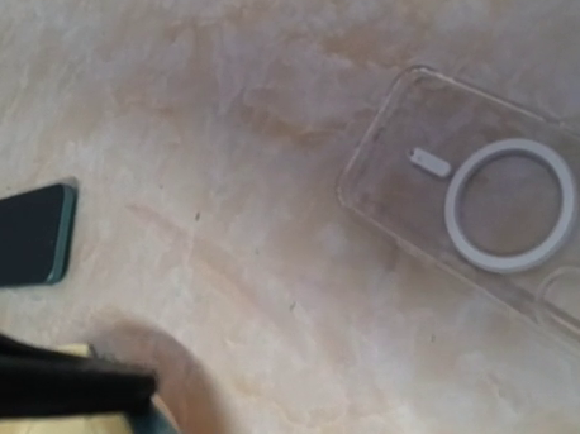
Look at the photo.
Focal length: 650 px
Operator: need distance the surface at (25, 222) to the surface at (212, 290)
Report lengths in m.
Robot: 0.192
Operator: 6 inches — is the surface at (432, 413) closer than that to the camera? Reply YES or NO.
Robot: NO
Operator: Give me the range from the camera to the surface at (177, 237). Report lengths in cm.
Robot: 36.4
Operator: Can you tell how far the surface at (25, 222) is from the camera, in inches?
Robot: 17.8
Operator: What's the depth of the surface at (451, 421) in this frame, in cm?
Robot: 24.6
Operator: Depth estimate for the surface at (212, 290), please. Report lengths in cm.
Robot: 33.8
